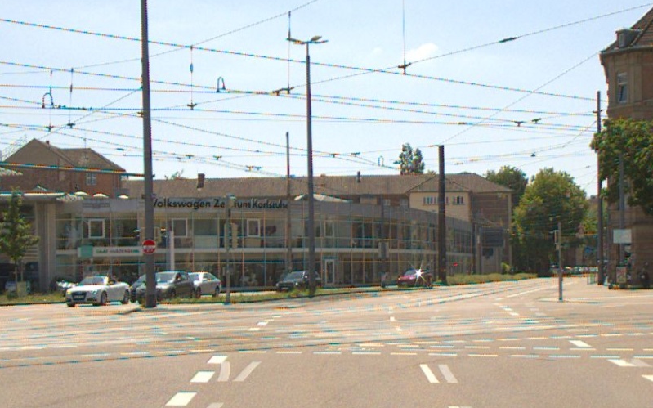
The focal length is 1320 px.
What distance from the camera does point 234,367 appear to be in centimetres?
2072

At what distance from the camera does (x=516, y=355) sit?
23222mm

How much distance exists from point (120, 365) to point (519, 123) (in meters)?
20.5

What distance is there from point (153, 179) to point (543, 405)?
41904 millimetres

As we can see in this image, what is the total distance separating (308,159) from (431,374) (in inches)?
2286

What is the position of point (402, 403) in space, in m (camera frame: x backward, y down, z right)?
(-15.87, 2.30, 0.92)

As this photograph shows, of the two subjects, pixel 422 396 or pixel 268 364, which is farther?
pixel 268 364

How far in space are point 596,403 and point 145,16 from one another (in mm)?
42847

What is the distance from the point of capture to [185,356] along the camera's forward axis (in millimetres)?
22910

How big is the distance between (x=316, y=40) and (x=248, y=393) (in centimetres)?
6112

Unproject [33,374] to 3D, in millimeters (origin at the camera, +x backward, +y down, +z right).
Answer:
(-19761, 2433, -4401)

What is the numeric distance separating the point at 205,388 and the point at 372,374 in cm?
300

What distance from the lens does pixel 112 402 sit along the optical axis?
15987 millimetres

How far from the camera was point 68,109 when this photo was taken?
32.9 metres

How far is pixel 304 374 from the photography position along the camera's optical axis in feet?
64.1

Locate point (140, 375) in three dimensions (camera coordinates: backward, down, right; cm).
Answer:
(-1931, 241, -274)

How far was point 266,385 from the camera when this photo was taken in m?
18.0

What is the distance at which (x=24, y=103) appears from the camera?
3171 centimetres

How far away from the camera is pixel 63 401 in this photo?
16135 millimetres
